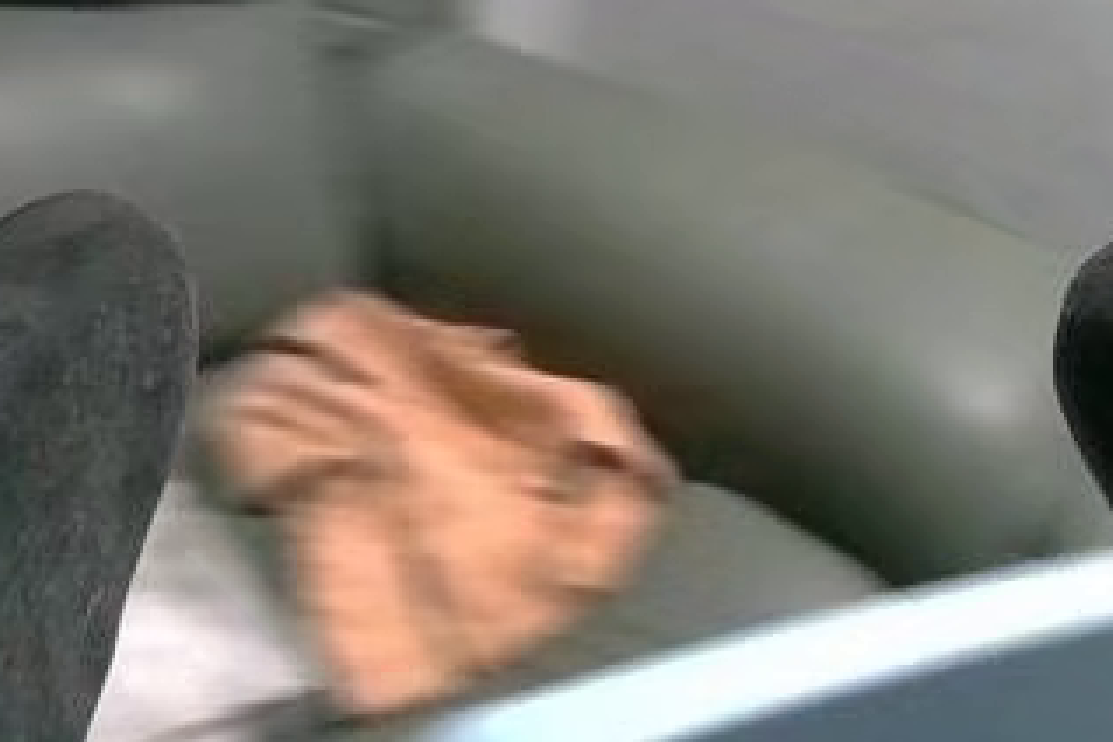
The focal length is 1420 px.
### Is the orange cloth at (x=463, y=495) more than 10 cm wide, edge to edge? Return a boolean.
True

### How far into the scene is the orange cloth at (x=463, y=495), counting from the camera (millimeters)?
772 mm

